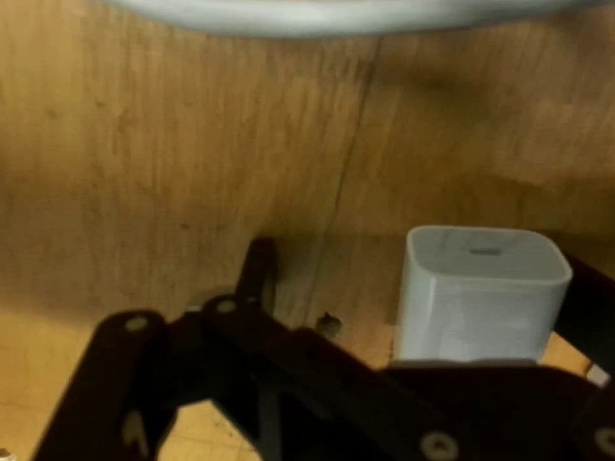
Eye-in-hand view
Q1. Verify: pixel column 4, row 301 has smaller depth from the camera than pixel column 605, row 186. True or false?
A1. False

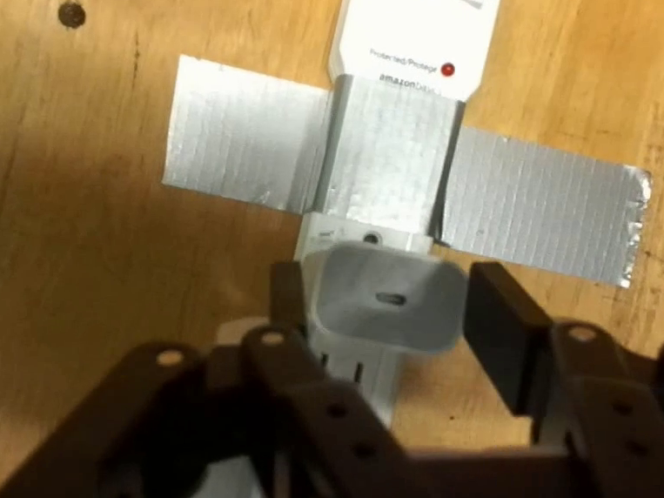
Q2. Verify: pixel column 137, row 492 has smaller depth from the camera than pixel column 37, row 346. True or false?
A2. True

